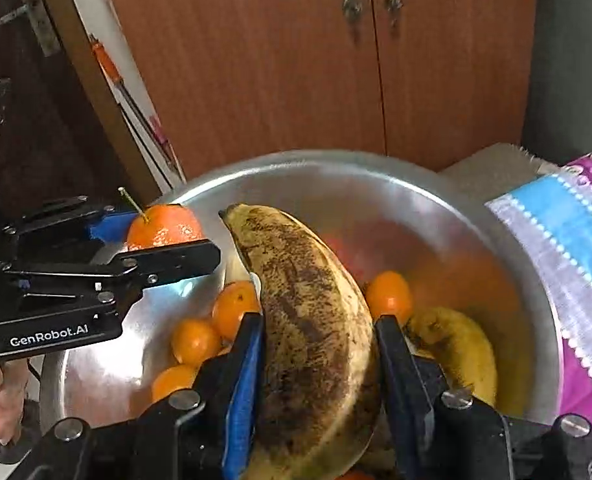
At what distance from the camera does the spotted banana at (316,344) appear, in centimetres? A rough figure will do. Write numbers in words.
Eleven centimetres

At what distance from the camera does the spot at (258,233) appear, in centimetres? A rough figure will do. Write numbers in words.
Fourteen centimetres

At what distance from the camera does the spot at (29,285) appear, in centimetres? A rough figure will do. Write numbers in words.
Fourteen centimetres

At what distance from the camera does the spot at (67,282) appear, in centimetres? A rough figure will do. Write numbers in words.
Fifteen centimetres

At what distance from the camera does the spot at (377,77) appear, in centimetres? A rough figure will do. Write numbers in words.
Seventy centimetres

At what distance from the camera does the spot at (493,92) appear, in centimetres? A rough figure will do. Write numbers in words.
Seventy-eight centimetres

